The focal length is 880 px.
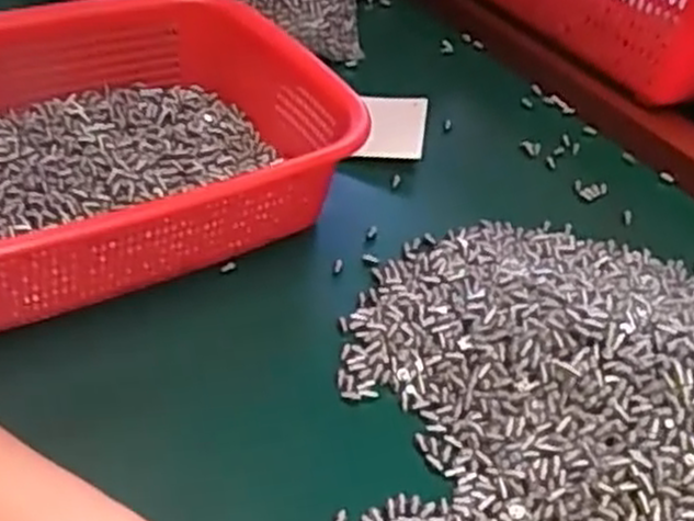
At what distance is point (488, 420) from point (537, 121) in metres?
0.33

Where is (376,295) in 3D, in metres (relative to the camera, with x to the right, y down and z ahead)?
(0.017, 0.020, 0.499)

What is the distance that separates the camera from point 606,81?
0.67m

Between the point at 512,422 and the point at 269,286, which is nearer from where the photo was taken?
the point at 512,422

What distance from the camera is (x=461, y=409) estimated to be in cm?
43.8

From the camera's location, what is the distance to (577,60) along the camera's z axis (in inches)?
26.92

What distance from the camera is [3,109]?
0.57 m

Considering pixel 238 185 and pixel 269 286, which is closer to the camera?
pixel 238 185

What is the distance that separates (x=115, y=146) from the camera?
1.768 feet

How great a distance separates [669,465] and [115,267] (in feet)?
0.93

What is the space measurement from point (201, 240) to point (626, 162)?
1.101ft

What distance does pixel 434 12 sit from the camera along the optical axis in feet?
2.61

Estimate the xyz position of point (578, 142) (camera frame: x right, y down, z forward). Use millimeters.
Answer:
(171, -88, 665)

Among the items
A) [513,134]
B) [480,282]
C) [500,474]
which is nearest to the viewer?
[500,474]

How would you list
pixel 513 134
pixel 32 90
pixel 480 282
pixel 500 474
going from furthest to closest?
pixel 513 134 > pixel 32 90 > pixel 480 282 > pixel 500 474

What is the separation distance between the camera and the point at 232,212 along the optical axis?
1.512 ft

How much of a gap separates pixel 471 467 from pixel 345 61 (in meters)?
0.40

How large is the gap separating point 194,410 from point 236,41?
276 millimetres

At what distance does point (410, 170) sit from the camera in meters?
0.61

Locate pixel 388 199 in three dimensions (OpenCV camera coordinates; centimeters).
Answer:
(2.7, -4.0, 58.1)

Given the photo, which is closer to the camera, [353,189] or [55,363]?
[55,363]

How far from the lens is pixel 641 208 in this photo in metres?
0.61

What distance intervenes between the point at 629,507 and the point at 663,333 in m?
0.09
